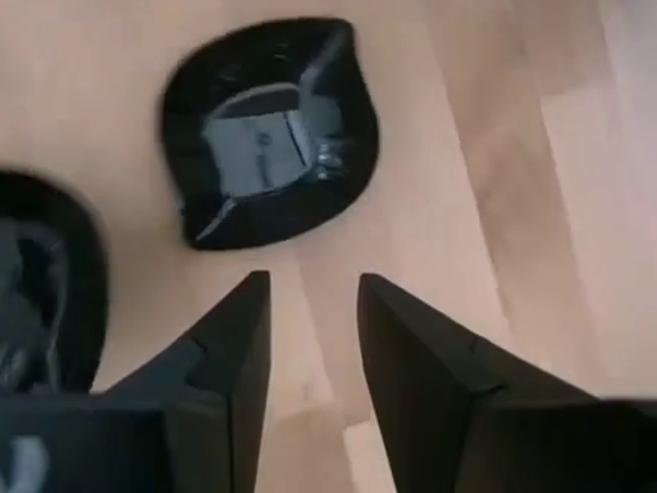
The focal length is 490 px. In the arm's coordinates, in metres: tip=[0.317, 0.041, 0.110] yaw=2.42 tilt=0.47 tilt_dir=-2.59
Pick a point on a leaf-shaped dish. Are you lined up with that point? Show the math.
Leaf-shaped dish: pixel (270, 130)
Where the gripper would land: (261, 283)
Gap right in the picture ≈ 0.000 m
Gap up in the picture ≈ 0.062 m
Picture right, in the arm's axes = (cos(yaw), sin(yaw)) = (cos(2.42), sin(2.42)) = (-0.751, 0.661)
Picture up, in the arm's axes = (-sin(yaw), cos(yaw)) = (-0.661, -0.751)
Move = gap right × picture right + gap up × picture up = 0.000 × (-0.751, 0.661) + 0.062 × (-0.661, -0.751) = (-0.041, -0.047) m
Target = tip + move = (0.317, 0.041) + (-0.041, -0.047) = (0.276, -0.006) m
Distance to move = √((-0.041)² + (-0.047)²) = 0.062 m
Lined up (within 0.02 m)? 0.062 ≥ 0.02, so no
